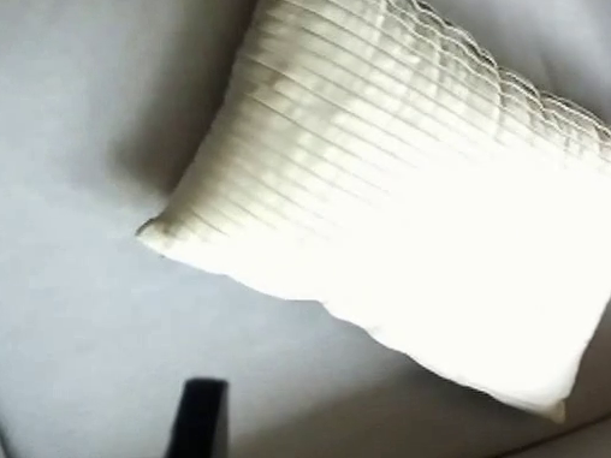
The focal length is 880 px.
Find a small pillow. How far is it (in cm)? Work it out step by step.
Pixel: (405, 191)
Opposite edges: (351, 322), (477, 47)
Size in the image = sqrt((477 - 351)**2 + (322 - 47)**2) = 302 px
Actual size ~ 24.1 cm
Distance = focal length * actual size / size in the image = 880 * 24.1 / 302 = 70.2 cm
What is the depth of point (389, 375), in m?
0.855
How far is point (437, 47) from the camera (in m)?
0.679
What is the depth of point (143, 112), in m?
0.751
